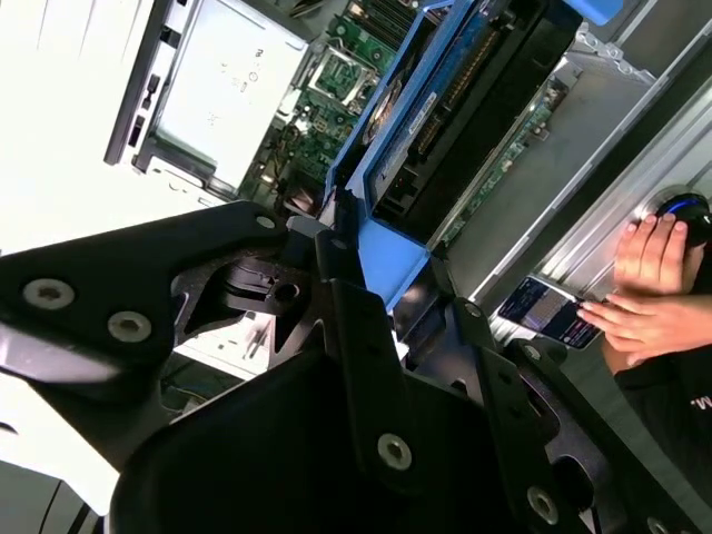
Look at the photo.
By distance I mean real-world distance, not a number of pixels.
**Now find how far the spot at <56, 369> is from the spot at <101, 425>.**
0.4 in

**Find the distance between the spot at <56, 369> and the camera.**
2.4 in

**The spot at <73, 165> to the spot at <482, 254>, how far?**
19.0 in

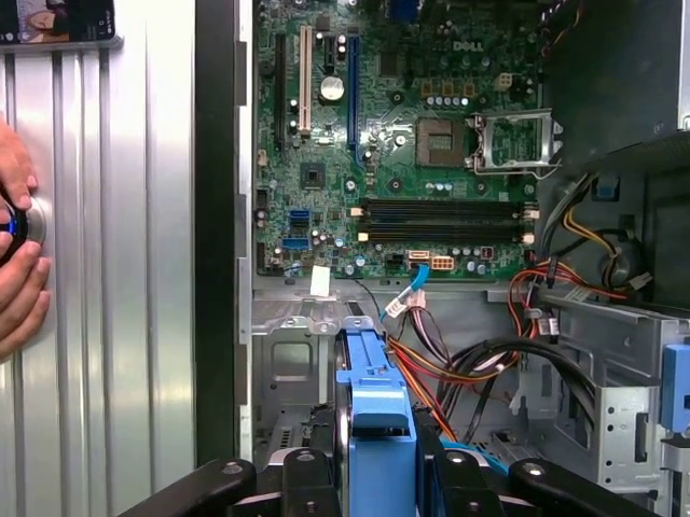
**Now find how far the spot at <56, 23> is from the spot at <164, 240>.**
7.9 in

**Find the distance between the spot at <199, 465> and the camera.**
8.4 in

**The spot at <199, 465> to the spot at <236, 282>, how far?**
3.7 in

